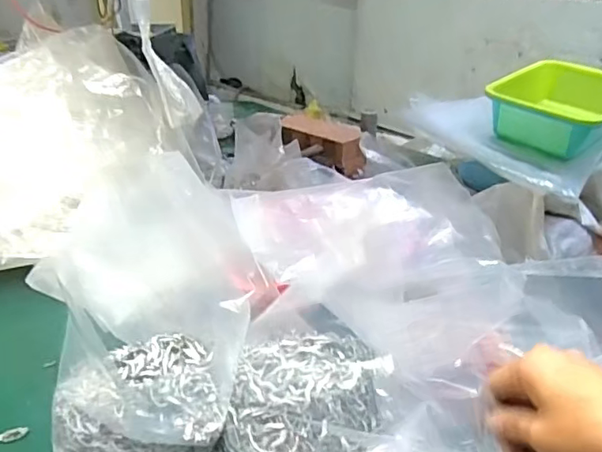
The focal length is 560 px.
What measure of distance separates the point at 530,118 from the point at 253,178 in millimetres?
472

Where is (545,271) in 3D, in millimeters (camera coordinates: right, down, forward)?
(271, 50, 599)

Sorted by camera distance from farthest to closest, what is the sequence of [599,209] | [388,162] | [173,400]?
[388,162]
[599,209]
[173,400]

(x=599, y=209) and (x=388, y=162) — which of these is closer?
(x=599, y=209)

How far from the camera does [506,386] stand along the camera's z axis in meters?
0.30

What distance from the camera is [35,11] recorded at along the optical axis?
1.08m

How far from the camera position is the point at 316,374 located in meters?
0.46

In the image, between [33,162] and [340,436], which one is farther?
[33,162]

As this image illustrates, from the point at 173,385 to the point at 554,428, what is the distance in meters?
0.32

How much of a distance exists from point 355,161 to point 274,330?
0.77 metres

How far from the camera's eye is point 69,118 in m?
0.86

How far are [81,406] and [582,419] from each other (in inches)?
15.48

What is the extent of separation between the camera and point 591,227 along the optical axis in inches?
35.23

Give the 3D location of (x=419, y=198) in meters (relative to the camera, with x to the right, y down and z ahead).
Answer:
(0.156, -0.035, 0.727)

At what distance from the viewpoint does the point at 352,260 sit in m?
0.69

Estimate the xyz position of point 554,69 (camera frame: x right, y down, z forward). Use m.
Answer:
(0.497, -0.307, 1.087)

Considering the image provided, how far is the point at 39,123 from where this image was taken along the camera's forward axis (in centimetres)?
84.5

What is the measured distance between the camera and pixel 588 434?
23.5cm

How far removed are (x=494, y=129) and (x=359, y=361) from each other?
605mm

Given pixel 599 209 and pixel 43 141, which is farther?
pixel 599 209

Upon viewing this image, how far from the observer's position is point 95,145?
86.0cm

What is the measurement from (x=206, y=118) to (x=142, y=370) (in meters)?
0.68

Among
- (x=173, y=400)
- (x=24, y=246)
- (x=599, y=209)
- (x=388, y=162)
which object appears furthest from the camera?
(x=388, y=162)
